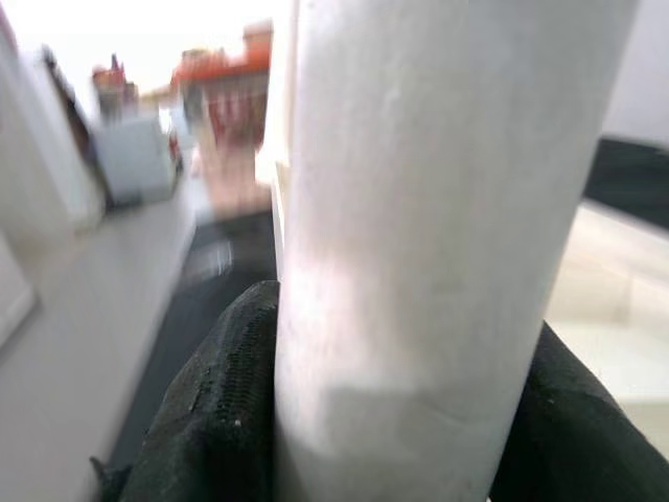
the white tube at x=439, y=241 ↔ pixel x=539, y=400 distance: 1.1 in
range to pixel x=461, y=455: 2.2 in
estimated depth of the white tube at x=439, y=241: 2.2 in
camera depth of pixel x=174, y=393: 2.4 in
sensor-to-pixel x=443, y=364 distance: 2.1 in
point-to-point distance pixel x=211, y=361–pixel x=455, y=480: 1.5 in
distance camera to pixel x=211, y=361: 2.5 in
